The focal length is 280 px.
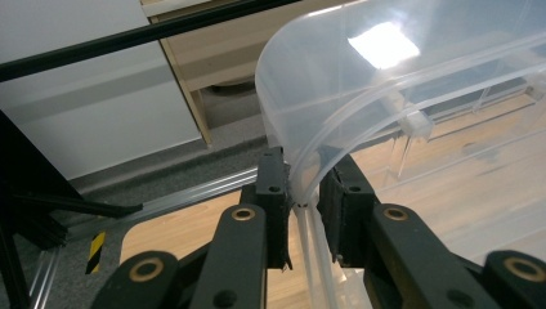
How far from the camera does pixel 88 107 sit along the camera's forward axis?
120.3 centimetres

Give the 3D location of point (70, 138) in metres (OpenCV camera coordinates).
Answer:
(-0.924, -0.072, 1.261)

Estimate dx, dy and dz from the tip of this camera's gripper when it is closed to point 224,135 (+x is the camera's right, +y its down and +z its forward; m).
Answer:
(-0.282, -0.110, 1.450)

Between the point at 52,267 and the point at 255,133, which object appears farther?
the point at 255,133

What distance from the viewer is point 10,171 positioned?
3.305 feet

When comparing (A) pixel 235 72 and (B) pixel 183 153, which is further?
(B) pixel 183 153

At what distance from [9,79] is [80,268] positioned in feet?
2.397

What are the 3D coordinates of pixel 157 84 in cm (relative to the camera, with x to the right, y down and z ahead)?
(-51.3, -31.0, 123.5)

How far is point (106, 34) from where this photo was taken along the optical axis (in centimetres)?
107.1

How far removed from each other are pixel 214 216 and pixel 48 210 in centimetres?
113.8

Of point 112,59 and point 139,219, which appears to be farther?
point 139,219

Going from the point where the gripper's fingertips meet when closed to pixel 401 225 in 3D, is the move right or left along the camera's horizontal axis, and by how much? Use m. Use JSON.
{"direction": "right", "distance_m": 0.023}

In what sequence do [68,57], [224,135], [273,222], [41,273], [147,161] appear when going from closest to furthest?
[273,222]
[68,57]
[41,273]
[147,161]
[224,135]

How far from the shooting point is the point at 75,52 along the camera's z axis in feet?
2.620

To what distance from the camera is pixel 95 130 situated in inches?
50.21

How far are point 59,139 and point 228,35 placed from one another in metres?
0.894

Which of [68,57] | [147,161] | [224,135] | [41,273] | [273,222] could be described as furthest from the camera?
[224,135]

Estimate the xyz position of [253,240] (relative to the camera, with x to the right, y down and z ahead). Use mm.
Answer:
(-5, 20, 66)

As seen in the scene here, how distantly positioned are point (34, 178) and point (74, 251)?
341mm

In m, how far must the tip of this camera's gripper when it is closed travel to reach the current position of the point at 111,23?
1.240

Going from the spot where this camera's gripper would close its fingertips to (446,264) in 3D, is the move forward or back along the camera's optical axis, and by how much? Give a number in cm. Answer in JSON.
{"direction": "back", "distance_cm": 5.5}

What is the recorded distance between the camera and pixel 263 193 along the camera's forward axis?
0.273 feet

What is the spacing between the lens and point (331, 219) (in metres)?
0.089

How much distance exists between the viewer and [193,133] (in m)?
1.443

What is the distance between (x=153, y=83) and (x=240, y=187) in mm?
599

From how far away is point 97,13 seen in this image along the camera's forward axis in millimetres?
1026

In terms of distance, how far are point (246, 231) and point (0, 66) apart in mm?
1060
